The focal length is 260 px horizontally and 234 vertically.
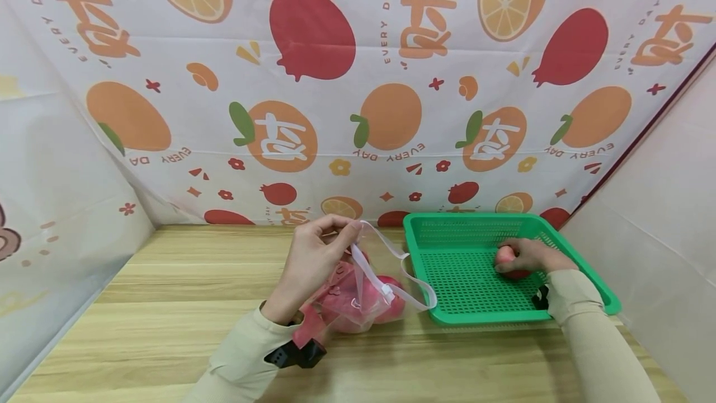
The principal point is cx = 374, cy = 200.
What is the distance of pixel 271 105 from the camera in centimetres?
43.1

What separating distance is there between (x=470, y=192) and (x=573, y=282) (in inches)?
11.25

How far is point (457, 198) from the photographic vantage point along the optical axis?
2.091ft

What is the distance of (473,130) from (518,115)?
9.2 centimetres

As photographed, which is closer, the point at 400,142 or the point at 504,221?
the point at 400,142

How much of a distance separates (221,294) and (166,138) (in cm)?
32.6

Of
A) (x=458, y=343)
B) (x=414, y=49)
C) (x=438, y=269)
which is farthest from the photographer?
(x=438, y=269)

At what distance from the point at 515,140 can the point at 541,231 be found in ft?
0.873

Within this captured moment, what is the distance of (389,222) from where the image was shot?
0.674 meters

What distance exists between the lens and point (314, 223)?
314 millimetres

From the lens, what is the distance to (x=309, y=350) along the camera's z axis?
306 millimetres

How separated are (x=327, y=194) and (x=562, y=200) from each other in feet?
1.951

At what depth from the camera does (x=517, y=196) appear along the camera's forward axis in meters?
0.671

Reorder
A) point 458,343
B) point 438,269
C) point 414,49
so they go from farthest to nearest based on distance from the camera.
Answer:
1. point 438,269
2. point 458,343
3. point 414,49

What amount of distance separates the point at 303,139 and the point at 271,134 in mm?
54

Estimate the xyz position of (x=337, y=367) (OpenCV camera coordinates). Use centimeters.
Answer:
(-5.8, 29.4, 41.9)

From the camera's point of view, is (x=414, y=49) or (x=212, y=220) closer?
(x=414, y=49)

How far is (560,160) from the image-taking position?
23.62 inches

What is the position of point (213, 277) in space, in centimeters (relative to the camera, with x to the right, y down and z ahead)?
(-30.9, 16.3, 50.6)

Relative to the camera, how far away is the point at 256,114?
17.28 inches

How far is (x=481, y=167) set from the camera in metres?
0.579

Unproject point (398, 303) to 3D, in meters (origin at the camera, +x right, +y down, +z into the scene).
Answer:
(0.036, 0.175, 0.407)
